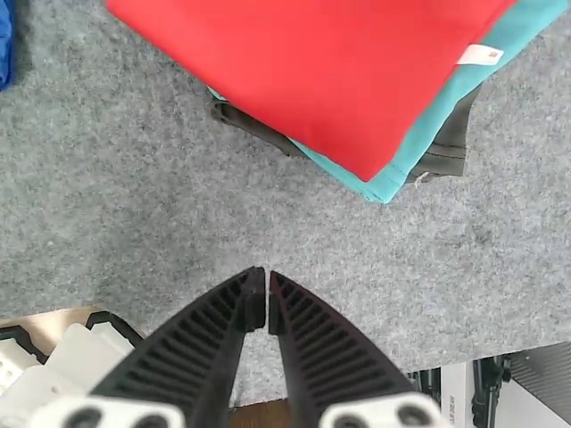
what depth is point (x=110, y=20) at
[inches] Roughly 8.4 in.
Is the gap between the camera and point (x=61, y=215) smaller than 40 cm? yes
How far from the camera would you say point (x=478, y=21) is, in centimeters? About 18.9 cm from the camera.
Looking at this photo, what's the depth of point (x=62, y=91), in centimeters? Around 21.7 cm.
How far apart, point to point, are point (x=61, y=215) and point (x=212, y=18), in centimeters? About 14.4 cm, straight-line.
